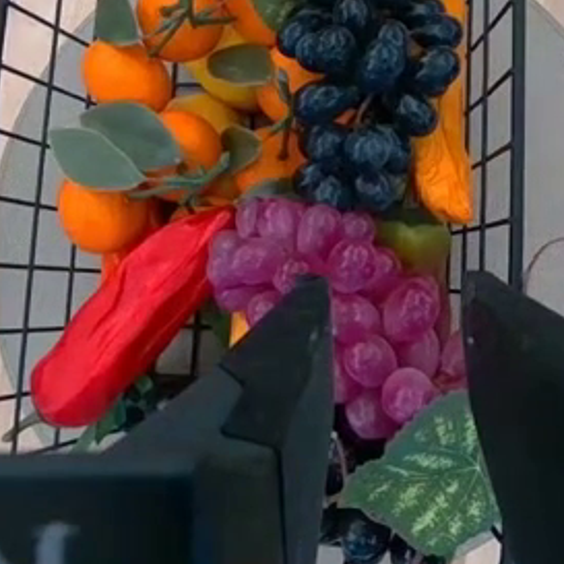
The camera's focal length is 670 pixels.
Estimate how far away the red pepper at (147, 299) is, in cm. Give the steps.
True size: about 12.2 cm
Opposite edges: (44, 417), (228, 208)
Size in the image = sqrt((228 - 44)^2 + (417 - 208)^2) = 278 px
Depth = focal length * true size / size in the image = 670 * 12.2 / 278 = 29.4 cm
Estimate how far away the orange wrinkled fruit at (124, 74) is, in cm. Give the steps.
True size: about 4.0 cm
Opposite edges: (83, 69), (169, 81)
Size in the image = sqrt((169 - 83)^2 + (81 - 69)^2) = 87 px
Depth = focal length * true size / size in the image = 670 * 4.0 / 87 = 30.8 cm
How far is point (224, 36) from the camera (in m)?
0.324
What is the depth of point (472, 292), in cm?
10.0
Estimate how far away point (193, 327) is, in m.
0.380
